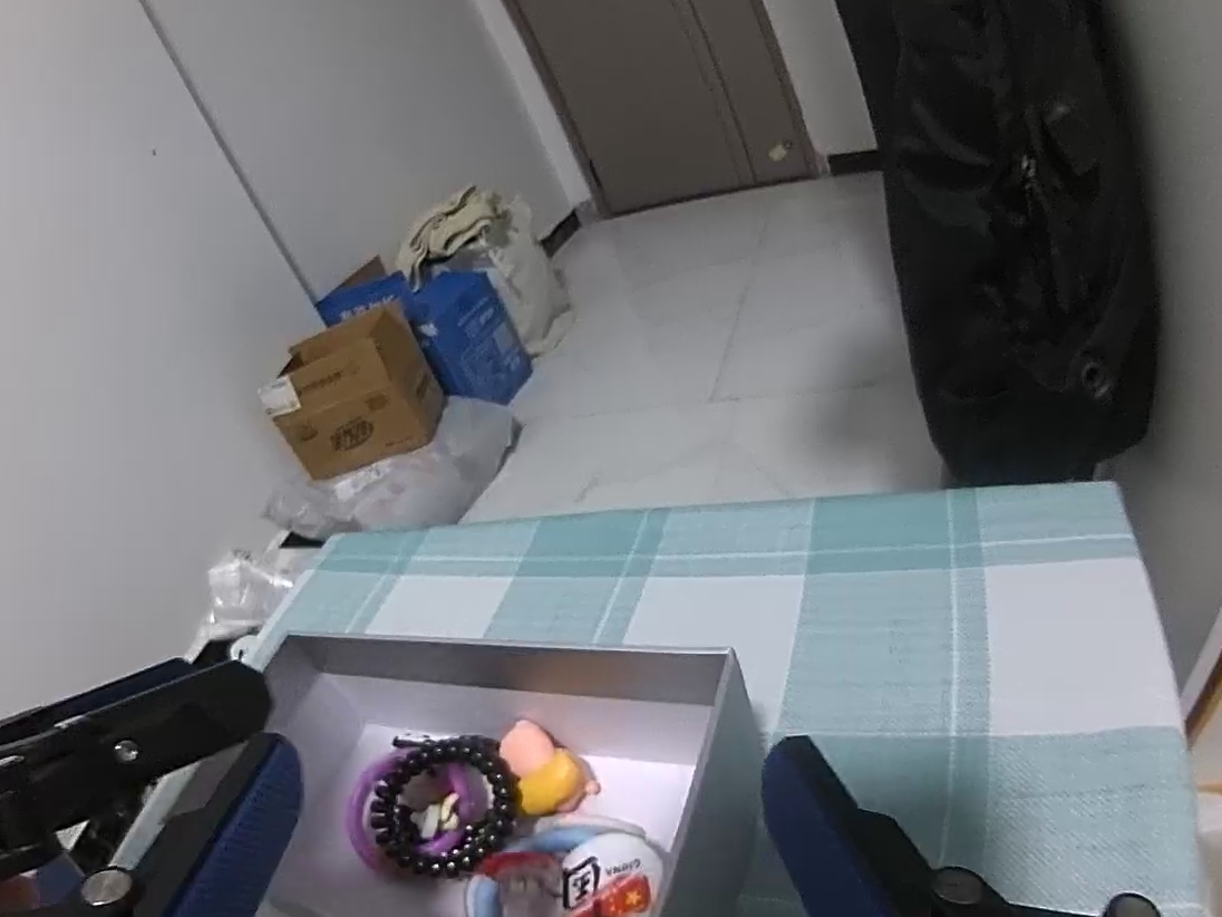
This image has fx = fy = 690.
Is the box at (354, 397)'s width under 10cm? Answer yes or no. Answer: No
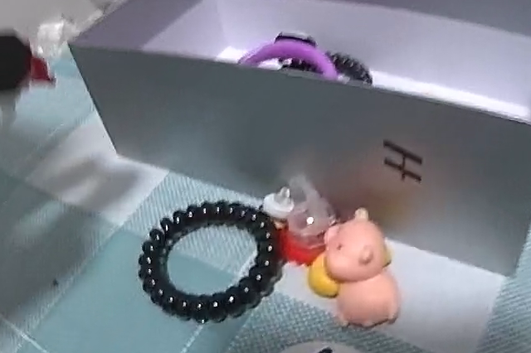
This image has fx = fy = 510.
Is the pink pig's width under 4cm? Answer yes or no. Answer: Yes
